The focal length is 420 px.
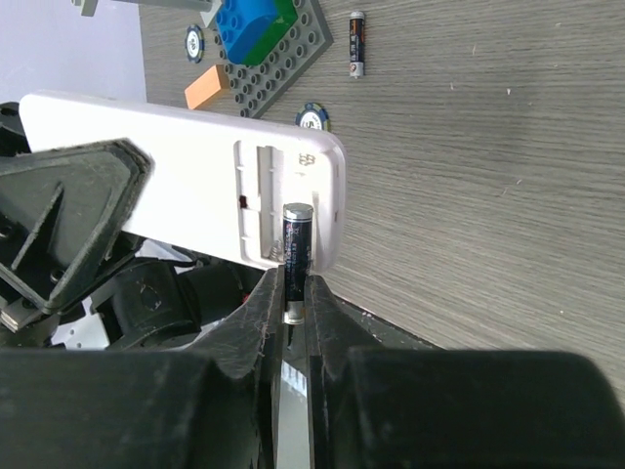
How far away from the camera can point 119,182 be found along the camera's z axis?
14.6 centimetres

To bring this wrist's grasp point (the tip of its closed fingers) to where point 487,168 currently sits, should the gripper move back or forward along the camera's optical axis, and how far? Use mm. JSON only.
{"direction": "forward", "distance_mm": 100}

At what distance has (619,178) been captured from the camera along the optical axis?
0.665 ft

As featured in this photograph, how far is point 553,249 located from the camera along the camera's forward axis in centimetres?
23.2

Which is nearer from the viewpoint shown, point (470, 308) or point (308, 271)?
point (308, 271)

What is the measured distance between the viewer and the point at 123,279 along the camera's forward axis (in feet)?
1.26

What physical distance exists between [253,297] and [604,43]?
0.661 feet

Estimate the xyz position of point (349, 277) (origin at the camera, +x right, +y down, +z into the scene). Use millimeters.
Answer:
(30, 36, 355)

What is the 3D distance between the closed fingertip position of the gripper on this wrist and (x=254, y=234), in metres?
0.02

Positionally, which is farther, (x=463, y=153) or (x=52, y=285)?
(x=463, y=153)

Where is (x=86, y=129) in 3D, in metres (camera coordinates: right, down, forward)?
(-0.084, -0.039, 0.154)

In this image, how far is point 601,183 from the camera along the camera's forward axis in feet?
0.69

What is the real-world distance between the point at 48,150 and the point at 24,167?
1.0 cm

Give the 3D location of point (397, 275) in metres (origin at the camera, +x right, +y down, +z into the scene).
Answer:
(0.063, 0.030, 0.315)

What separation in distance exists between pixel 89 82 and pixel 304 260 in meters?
0.59

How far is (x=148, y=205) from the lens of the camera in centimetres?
16.0

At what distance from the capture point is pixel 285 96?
36.8cm

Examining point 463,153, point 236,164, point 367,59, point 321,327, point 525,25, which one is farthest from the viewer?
point 367,59

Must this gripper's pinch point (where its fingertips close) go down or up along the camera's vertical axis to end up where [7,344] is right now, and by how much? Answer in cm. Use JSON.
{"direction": "down", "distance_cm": 4.8}

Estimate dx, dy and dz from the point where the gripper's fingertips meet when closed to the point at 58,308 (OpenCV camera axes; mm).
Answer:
(-102, 14, 27)

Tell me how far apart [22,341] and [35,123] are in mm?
156

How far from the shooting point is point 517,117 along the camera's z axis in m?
0.23

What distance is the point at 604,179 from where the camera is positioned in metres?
0.21

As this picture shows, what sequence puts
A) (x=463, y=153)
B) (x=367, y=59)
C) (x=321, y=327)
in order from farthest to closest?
(x=367, y=59), (x=463, y=153), (x=321, y=327)

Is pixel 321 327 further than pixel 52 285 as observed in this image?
No

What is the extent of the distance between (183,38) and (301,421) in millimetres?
445

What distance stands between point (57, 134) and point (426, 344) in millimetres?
262
